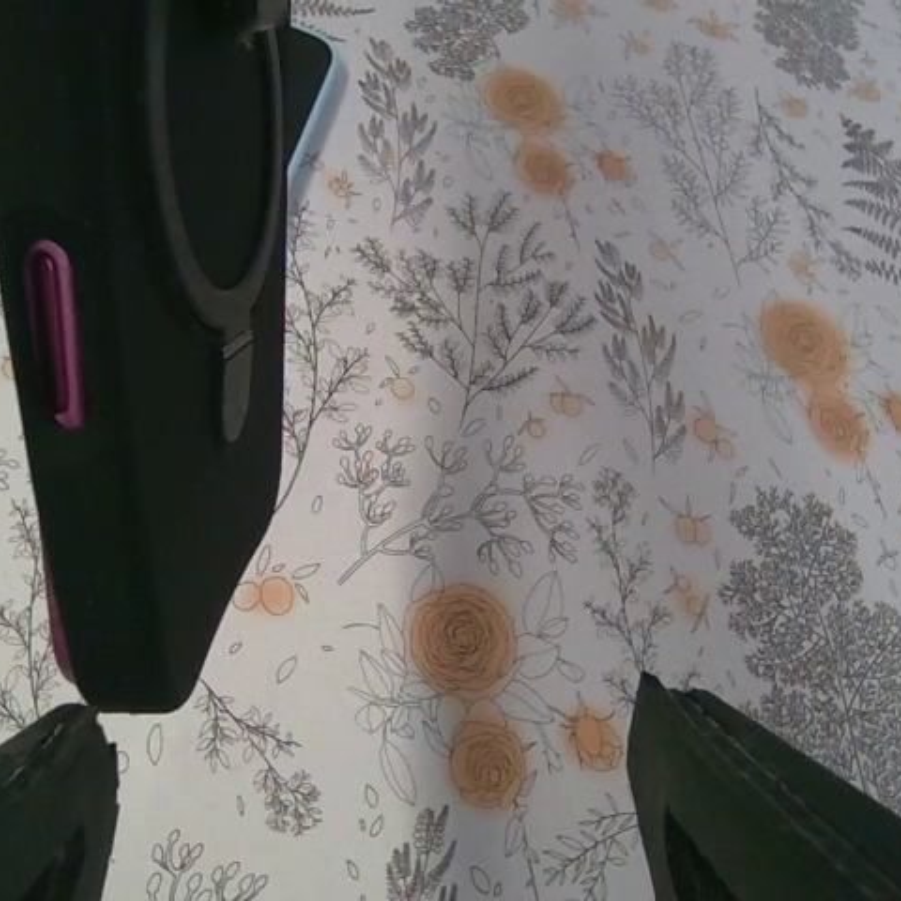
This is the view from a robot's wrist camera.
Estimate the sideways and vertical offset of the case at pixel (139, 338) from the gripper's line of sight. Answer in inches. 1.1 inches left, 1.8 inches up
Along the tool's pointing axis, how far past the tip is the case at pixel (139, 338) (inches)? 0.5 inches
